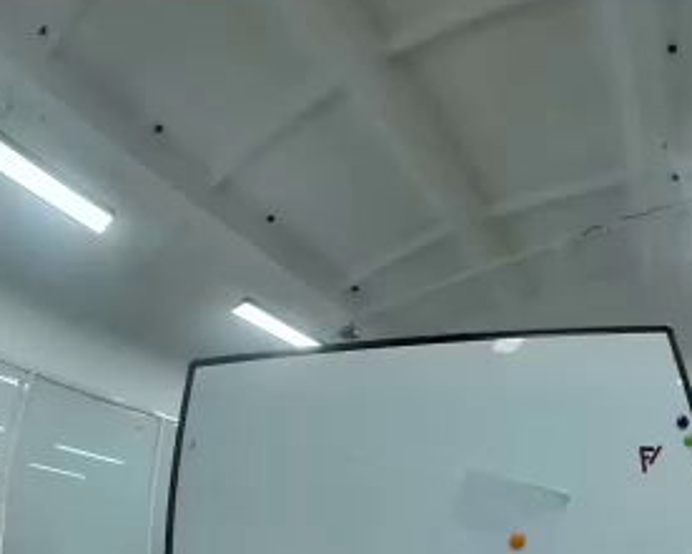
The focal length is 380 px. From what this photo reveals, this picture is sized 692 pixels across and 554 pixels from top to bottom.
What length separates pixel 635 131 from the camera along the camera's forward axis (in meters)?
2.243

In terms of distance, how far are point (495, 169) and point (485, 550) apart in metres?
3.028

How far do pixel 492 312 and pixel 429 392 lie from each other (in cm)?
385.2

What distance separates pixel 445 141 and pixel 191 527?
2.895 meters

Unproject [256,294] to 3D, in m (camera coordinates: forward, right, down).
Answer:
(4.200, -0.909, 0.161)

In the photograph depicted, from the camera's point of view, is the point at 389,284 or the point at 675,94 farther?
the point at 389,284

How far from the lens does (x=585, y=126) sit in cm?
251.2

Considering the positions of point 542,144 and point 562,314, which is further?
point 562,314

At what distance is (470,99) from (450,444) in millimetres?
2597

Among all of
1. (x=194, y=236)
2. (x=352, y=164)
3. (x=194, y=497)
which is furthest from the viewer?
(x=194, y=236)

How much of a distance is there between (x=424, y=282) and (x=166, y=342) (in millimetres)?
3285

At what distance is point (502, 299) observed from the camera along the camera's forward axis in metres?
4.092

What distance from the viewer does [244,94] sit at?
280.9 cm

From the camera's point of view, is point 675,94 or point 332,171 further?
point 332,171

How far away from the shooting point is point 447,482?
65.3 centimetres

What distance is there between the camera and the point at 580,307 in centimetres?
378.8

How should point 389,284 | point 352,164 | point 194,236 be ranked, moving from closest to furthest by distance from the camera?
point 352,164 < point 194,236 < point 389,284

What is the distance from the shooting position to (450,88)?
8.642 ft

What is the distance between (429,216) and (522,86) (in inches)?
53.45

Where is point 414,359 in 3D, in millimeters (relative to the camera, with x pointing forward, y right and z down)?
(857, 150, 185)

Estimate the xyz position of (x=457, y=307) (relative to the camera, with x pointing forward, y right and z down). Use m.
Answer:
(4.270, 1.239, 0.310)

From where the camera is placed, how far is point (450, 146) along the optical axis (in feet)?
9.750

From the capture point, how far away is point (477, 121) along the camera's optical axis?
276.8 cm
